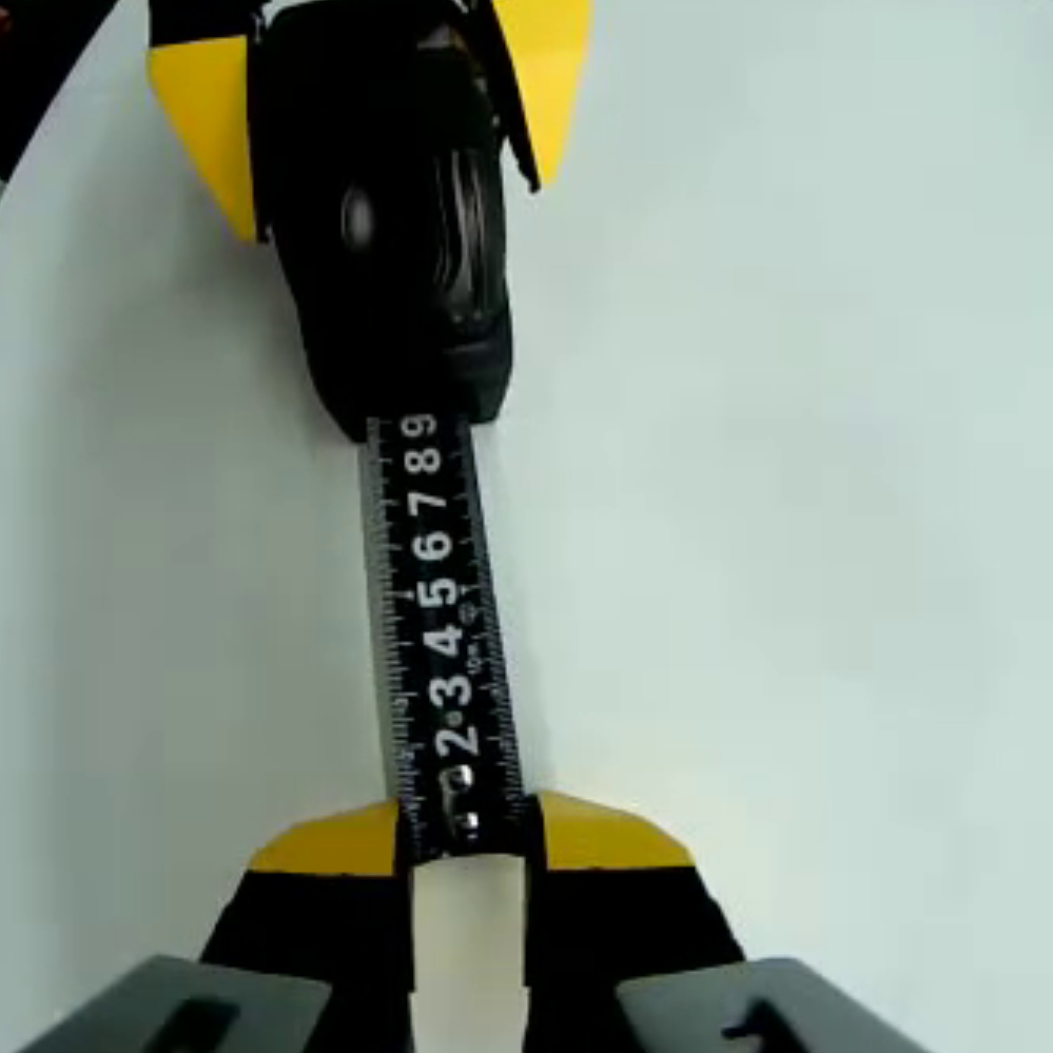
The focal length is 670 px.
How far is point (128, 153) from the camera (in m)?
0.22
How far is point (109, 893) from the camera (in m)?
0.12
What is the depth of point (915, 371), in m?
0.16
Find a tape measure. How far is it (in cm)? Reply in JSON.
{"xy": [444, 675], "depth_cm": 12.5}
